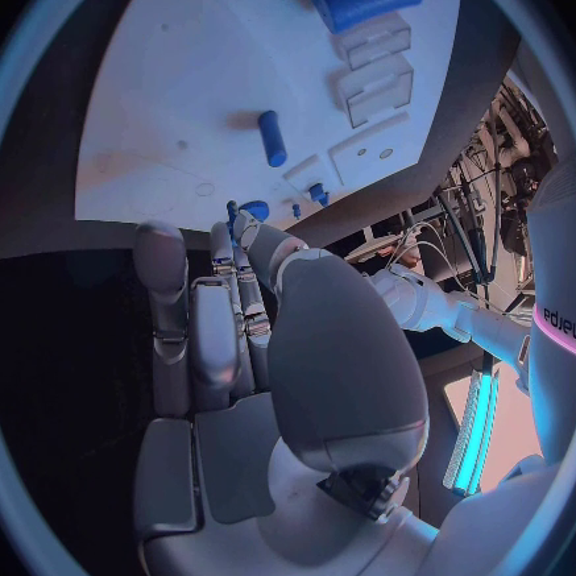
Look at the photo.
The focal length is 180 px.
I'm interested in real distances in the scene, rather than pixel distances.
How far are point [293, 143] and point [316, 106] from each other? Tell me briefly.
Around 0.046m.

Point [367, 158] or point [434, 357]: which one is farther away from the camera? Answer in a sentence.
That's point [434, 357].

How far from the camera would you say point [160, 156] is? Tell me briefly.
Roughly 0.118m from the viewpoint.

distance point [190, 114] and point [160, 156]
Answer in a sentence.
It comes to 0.047m.

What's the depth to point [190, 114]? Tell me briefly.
Approximately 0.098m.

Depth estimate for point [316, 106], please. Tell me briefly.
Looks like 0.131m.

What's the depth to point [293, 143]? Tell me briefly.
Somewhere near 0.170m.

